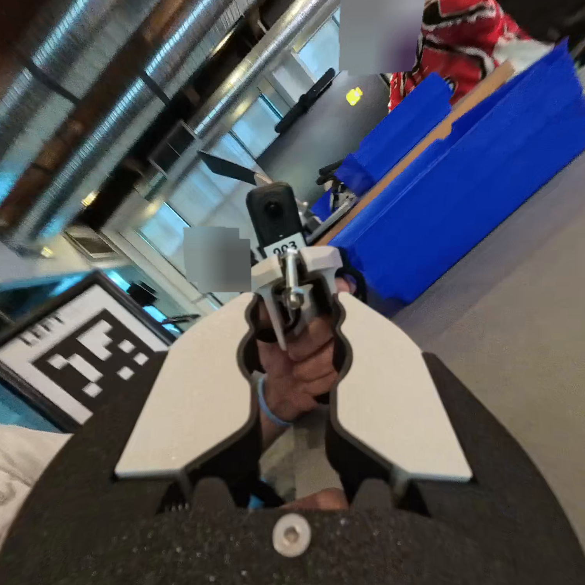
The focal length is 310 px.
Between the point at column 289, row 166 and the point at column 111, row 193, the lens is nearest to the point at column 289, row 166.
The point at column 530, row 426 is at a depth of 5.9 inches.
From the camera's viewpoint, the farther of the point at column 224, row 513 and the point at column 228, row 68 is the point at column 228, row 68.
